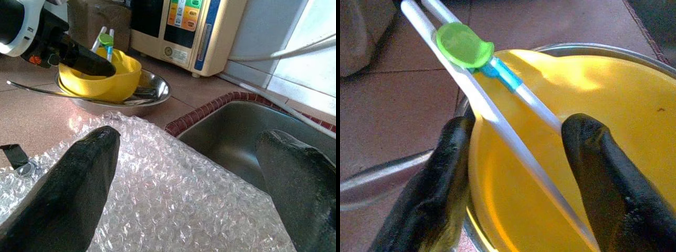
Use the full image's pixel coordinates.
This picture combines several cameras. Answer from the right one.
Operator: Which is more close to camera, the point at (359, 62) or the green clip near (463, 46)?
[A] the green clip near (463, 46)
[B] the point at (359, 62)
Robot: A
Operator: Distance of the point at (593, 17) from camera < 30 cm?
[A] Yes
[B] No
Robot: A
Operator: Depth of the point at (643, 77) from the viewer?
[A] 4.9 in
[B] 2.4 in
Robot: A
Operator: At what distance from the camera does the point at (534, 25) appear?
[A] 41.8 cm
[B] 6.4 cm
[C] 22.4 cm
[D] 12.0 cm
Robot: C
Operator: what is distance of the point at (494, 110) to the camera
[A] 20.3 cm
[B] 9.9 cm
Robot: B
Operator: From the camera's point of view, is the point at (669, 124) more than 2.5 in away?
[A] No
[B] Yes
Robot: B
